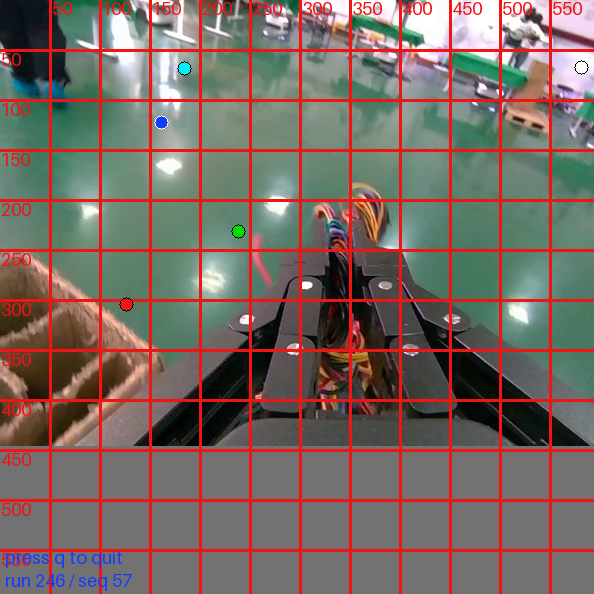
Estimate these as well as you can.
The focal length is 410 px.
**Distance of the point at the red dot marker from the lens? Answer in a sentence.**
From the viewpoint of this photo, the point at the red dot marker is 1.69 meters away.

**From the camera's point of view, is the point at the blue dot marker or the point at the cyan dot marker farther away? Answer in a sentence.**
Of the point at the cyan dot marker and the point at the blue dot marker, the more remote from the camera is the point at the cyan dot marker.

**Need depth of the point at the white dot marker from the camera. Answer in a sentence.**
The distance between the lens and the point at the white dot marker is 6.47 meters.

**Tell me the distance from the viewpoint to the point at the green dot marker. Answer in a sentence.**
By my estimate, the point at the green dot marker is 2.23 meters from the camera.

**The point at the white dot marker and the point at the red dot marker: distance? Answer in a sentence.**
The distance of the point at the white dot marker from the point at the red dot marker is about 7.77 meters.

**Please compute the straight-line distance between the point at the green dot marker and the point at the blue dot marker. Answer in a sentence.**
The segment joining the point at the green dot marker and the point at the blue dot marker has a length of 1.39 meters.

